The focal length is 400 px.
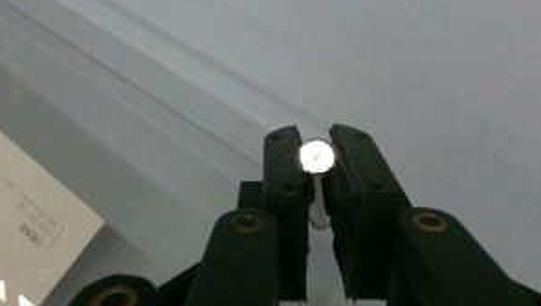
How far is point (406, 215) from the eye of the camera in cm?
6.9

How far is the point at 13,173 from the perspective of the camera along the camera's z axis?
6.47 inches

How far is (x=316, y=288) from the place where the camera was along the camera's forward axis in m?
0.141

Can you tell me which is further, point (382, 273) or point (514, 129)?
point (514, 129)

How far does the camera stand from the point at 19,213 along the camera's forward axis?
0.157 meters

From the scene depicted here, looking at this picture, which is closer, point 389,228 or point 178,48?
point 389,228

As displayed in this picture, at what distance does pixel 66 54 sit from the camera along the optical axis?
18.4 cm

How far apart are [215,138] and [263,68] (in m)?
0.038

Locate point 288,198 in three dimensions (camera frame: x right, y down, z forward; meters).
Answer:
(0.003, 0.008, 0.075)

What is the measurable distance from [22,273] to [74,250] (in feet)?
0.063

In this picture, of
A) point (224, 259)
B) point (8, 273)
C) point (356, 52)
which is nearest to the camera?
point (224, 259)

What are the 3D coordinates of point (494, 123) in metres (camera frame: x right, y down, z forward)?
(0.090, -0.012, 0.157)

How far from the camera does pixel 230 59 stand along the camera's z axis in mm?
176

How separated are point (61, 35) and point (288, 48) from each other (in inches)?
4.27

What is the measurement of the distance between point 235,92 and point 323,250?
75mm

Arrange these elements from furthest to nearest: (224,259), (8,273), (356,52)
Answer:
(356,52)
(8,273)
(224,259)

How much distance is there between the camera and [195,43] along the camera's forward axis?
0.181 meters

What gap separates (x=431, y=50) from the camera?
0.559 feet

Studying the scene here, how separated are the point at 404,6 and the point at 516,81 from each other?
0.058 metres

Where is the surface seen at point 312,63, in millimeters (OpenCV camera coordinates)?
(19, -40, 173)

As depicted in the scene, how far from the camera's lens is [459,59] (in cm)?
16.8

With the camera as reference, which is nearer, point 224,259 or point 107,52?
point 224,259

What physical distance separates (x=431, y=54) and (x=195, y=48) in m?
0.105
